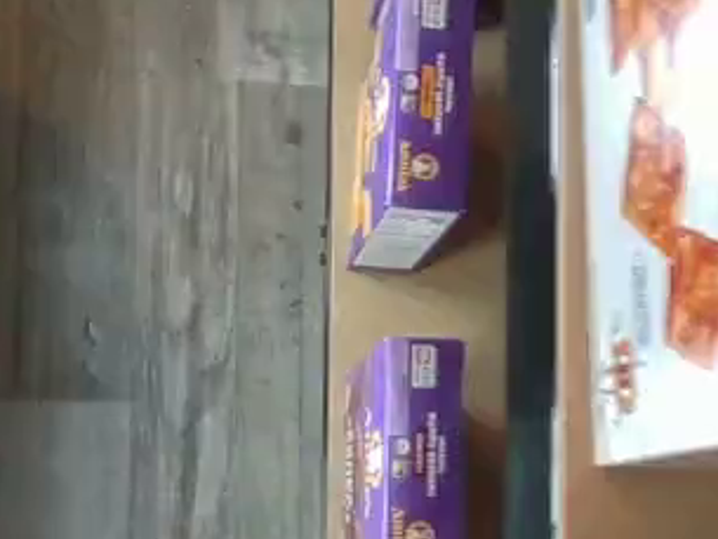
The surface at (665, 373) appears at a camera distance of 12 inches.
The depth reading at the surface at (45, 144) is 43 inches.
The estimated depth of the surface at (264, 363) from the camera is 42 inches.
